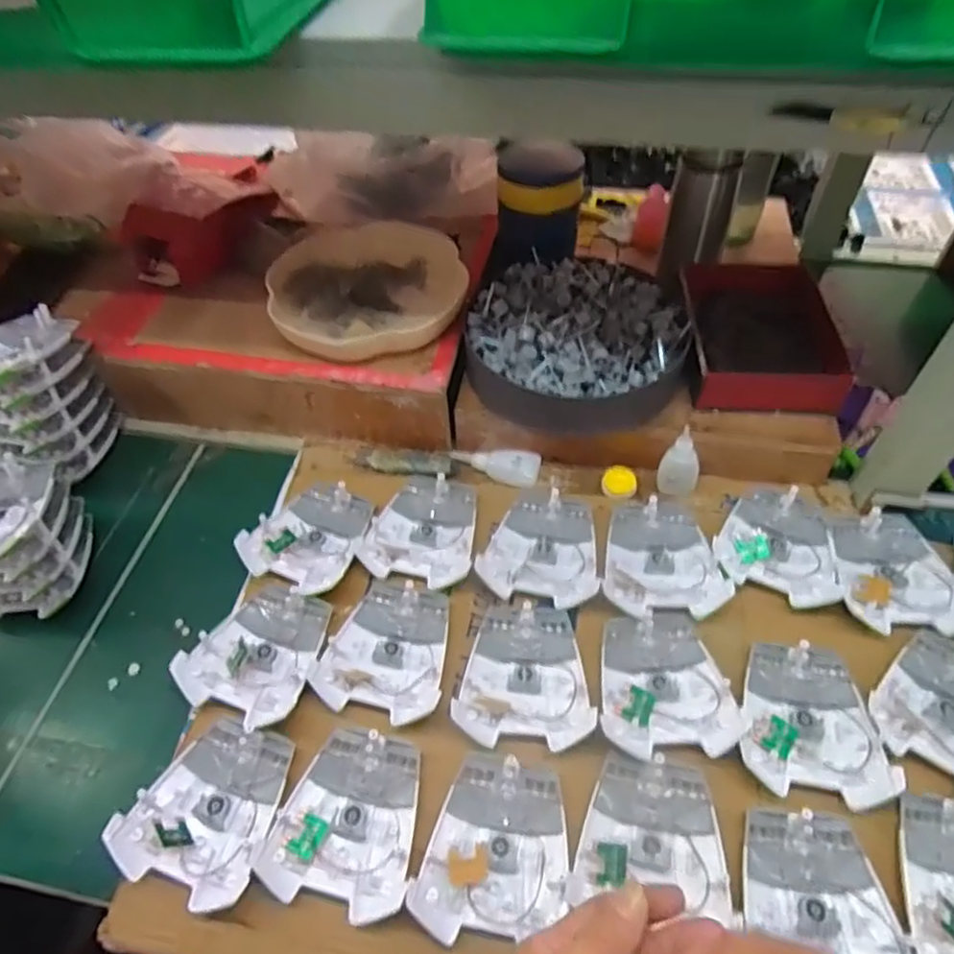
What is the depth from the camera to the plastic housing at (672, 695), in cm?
48.6
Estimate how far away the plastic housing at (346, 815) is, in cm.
44.4
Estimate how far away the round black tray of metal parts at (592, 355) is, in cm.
63.2
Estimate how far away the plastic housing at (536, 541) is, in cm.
56.5
